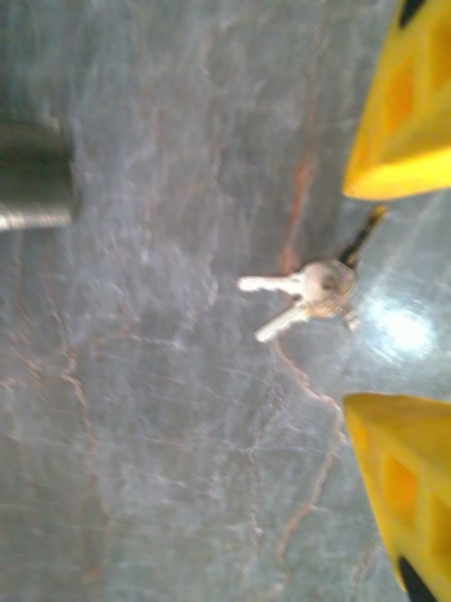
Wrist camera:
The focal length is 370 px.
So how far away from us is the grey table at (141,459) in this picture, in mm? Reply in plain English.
Relative to the camera, the grey table at (141,459) sits at a depth of 175 millimeters.

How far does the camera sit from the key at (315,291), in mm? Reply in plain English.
The distance from the camera to the key at (315,291) is 145 millimeters.

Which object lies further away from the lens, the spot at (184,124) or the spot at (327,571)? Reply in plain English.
Between the spot at (184,124) and the spot at (327,571), the greater distance from the camera belongs to the spot at (327,571).

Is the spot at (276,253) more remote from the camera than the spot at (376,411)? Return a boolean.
true

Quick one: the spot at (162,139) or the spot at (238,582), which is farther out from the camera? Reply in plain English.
Out of the spot at (238,582) and the spot at (162,139), the one further from the camera is the spot at (238,582).

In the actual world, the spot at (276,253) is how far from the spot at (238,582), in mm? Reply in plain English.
The distance separating the spot at (276,253) and the spot at (238,582) is roughly 178 millimeters.

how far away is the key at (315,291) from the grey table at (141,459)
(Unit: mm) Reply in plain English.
Going straight from the grey table at (141,459) to the key at (315,291) covers 114 millimeters.

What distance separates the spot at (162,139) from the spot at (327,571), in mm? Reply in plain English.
The spot at (162,139) and the spot at (327,571) are 221 millimeters apart.

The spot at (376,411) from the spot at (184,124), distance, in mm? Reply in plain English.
The spot at (376,411) and the spot at (184,124) are 112 millimeters apart.

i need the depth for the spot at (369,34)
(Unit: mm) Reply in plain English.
From where the picture was taken, the spot at (369,34) is about 120 millimeters away.

